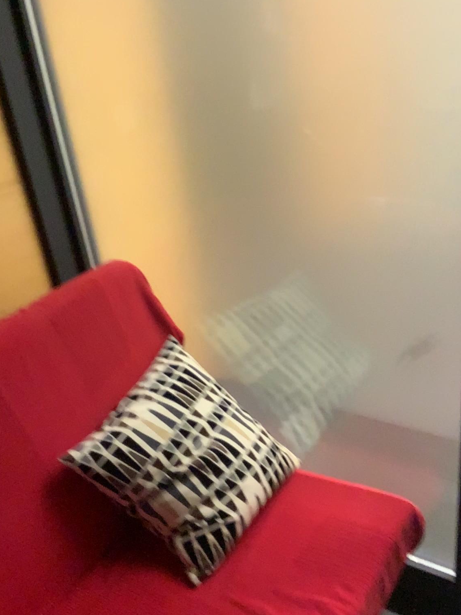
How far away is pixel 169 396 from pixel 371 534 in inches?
21.1

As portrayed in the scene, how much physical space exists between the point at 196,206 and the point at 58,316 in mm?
494

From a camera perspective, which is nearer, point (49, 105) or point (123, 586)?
point (123, 586)

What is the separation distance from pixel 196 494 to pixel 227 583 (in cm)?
19

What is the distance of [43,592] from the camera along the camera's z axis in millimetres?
1326

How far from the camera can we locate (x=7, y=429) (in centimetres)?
131

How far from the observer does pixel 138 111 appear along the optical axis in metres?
1.70

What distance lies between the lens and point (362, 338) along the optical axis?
1.76 m

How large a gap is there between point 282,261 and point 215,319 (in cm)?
24

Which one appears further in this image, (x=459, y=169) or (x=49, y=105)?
(x=49, y=105)

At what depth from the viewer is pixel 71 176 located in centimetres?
176

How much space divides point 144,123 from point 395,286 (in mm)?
775

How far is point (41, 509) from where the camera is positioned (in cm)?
136

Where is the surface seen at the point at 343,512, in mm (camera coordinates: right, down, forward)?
(250, 454, 1435)

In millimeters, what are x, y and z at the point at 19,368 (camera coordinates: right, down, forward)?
(-437, 127, 1353)

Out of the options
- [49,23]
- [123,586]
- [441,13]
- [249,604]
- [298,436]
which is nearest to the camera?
[441,13]

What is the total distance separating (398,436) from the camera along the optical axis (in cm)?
161

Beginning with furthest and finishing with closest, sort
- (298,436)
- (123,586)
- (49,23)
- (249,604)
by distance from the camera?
(298,436), (49,23), (123,586), (249,604)

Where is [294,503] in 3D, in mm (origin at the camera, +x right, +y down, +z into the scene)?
(147, 447, 1482)

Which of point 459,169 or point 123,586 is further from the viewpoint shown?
point 123,586

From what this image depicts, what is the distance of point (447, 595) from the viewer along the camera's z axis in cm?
157

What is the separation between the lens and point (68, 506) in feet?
4.63

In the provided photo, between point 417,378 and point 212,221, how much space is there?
0.82 m
